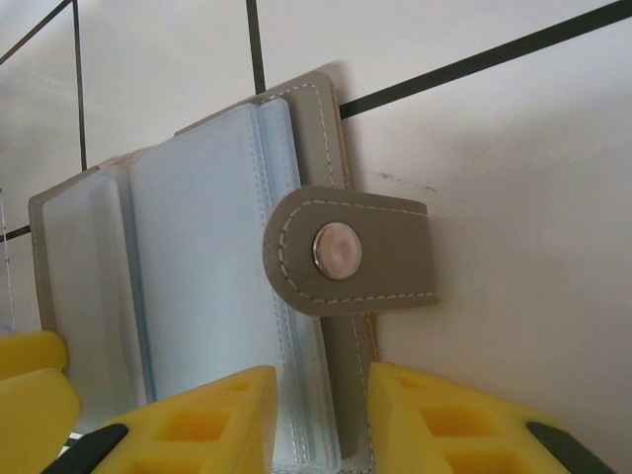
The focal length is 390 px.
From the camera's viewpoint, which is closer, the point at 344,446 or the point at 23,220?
the point at 344,446

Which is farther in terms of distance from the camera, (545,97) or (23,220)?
(23,220)

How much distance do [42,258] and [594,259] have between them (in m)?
0.199

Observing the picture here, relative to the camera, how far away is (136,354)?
12.7 centimetres

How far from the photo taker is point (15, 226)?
20.2 cm

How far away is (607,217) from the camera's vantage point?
73 mm

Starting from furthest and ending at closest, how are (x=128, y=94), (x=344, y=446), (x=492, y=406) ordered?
(x=128, y=94), (x=344, y=446), (x=492, y=406)

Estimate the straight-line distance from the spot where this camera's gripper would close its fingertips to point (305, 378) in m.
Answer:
0.006

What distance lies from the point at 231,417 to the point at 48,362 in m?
0.127

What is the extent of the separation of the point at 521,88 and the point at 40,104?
214mm

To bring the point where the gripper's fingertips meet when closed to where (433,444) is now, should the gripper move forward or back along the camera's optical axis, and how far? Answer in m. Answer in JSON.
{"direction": "back", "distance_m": 0.035}

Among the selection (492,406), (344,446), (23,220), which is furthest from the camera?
(23,220)

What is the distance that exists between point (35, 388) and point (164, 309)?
0.038 meters

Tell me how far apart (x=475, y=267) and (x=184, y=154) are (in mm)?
89

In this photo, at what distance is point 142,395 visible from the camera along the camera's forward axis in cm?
12.6

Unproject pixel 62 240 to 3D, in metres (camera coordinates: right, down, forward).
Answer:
(-0.103, 0.000, 0.157)

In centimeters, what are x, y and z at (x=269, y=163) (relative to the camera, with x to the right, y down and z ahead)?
(-1.2, -2.0, 10.3)

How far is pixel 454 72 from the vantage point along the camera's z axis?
3.47 inches

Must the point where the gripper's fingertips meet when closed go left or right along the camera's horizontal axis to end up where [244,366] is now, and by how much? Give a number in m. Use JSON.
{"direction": "left", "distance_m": 0.021}

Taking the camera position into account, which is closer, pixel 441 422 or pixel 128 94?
pixel 441 422

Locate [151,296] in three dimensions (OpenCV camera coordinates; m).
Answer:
(-0.053, 0.018, 0.125)

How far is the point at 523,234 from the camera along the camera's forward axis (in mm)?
80

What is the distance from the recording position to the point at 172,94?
0.457ft

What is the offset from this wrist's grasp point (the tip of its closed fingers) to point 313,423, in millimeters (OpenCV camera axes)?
(-3, 11, 3)

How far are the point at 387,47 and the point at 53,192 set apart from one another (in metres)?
0.155

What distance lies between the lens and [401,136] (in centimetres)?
9.4

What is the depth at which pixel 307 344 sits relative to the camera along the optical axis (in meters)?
0.096
